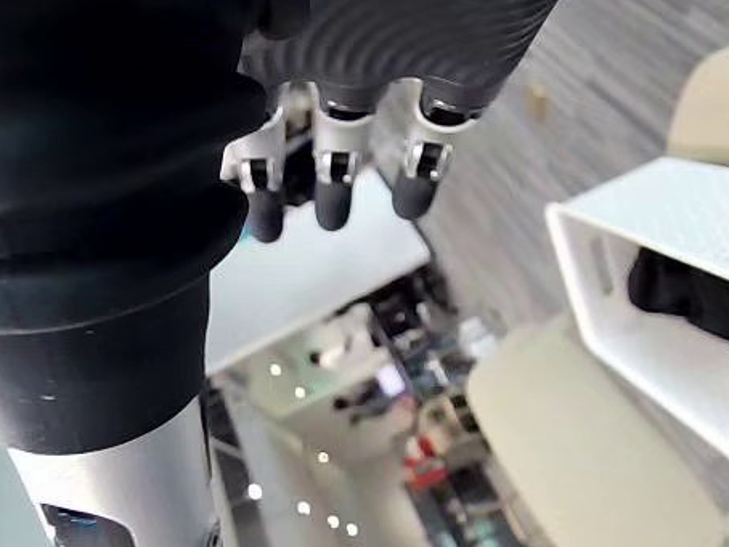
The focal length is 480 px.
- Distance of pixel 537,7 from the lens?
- 9.1cm.
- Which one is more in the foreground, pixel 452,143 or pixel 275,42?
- Pixel 275,42.
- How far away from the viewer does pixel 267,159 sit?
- 14.5cm.
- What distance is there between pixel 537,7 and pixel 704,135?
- 59.0cm.
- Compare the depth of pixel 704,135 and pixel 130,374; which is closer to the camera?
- Pixel 130,374.
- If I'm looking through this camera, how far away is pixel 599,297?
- 73.3cm.
